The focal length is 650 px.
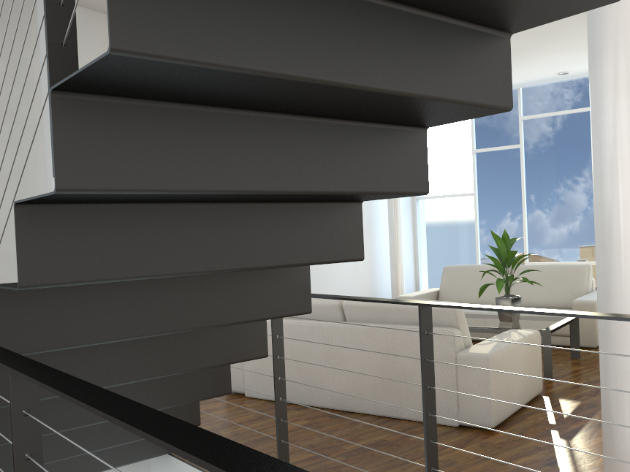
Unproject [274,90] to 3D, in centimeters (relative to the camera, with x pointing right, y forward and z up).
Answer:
(-7, 113, 25)

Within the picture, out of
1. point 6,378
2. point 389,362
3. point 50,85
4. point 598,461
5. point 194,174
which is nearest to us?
point 50,85

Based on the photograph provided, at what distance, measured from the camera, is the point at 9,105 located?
12.0ft

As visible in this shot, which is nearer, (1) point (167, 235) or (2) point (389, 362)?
(1) point (167, 235)

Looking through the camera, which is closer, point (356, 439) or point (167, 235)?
point (167, 235)

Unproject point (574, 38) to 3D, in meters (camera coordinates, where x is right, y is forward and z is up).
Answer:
(2.11, 5.35, 1.61)

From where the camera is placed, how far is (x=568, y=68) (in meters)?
6.37

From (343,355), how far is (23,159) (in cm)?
214

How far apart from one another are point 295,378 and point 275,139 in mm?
2321

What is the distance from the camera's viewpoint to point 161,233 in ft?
4.67

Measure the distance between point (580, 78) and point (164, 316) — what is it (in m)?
6.34

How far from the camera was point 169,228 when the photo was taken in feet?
4.72

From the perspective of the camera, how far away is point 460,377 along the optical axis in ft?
9.59

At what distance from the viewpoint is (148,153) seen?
1149 millimetres

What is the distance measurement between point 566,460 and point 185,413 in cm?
148

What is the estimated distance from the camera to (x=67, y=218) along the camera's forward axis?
129 cm

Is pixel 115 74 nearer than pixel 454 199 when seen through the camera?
Yes

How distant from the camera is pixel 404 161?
158 centimetres

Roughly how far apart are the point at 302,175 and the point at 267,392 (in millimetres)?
2408

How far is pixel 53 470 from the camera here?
2.44 meters

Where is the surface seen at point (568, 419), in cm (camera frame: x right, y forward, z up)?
(117, 299, -85)

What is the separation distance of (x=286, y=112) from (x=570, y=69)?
19.3 ft

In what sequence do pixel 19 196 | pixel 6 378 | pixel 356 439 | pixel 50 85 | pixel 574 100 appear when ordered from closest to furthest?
pixel 50 85 < pixel 6 378 < pixel 356 439 < pixel 19 196 < pixel 574 100
